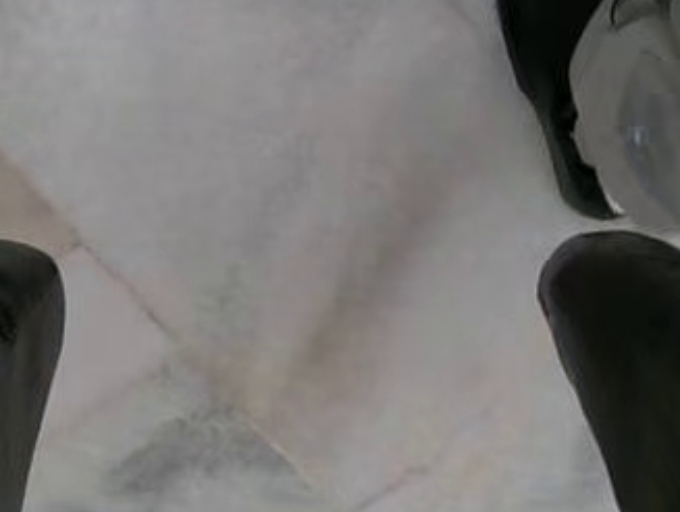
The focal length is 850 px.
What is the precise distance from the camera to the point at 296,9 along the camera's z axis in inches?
22.97

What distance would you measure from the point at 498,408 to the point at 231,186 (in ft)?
0.836

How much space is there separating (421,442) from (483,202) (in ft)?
0.609

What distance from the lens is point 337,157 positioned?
0.605 m

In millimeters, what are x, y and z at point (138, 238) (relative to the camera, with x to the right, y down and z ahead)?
(-151, -12, 623)

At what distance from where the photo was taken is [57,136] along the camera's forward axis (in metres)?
0.609

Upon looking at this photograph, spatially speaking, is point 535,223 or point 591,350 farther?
point 535,223

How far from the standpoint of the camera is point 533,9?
565mm

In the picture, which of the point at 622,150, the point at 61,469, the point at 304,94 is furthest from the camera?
the point at 61,469

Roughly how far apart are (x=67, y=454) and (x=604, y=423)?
639 mm

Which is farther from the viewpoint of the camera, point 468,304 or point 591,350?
point 468,304

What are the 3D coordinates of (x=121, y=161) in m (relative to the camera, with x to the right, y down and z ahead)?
(-0.161, -0.069, 0.611)

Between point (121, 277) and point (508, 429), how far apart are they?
30.9 cm

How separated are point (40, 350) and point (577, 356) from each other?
60 mm

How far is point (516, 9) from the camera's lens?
56.9cm

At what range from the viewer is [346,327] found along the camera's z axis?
631 millimetres

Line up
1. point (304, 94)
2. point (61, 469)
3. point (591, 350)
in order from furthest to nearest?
point (61, 469) → point (304, 94) → point (591, 350)

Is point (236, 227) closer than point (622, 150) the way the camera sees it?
No

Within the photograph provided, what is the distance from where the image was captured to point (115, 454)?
662 mm

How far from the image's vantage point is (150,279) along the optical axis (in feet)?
2.066

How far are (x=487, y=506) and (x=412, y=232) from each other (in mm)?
217

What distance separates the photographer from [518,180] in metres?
0.603

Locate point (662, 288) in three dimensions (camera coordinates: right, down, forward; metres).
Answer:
(0.032, 0.003, 0.087)
